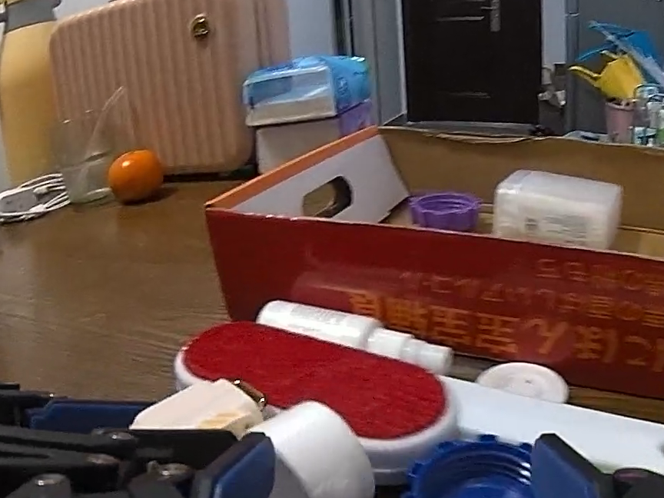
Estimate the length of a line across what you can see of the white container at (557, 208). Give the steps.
Real size ≈ 9.2 cm
Edges: (493, 200), (620, 218)
Size in the image = sqrt((620 - 493)^2 + (218 - 200)^2) = 128 px
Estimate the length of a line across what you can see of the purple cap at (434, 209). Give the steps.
Real size ≈ 5.4 cm
Edges: (409, 207), (480, 215)
Size in the image = sqrt((480 - 409)^2 + (215 - 207)^2) = 71 px
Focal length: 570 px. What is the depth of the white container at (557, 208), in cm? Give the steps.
Depth = focal length * real size / size in the image = 570 * 9.2 / 128 = 41.0 cm
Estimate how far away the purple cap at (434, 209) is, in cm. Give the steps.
Depth = focal length * real size / size in the image = 570 * 5.4 / 71 = 43.4 cm
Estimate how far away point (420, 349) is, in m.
0.259
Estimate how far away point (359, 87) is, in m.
0.605
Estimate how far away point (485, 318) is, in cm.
26.2
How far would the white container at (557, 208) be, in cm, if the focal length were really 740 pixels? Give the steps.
Depth = focal length * real size / size in the image = 740 * 9.2 / 128 = 53.2 cm
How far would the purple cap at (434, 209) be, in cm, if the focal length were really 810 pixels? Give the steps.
Depth = focal length * real size / size in the image = 810 * 5.4 / 71 = 61.6 cm
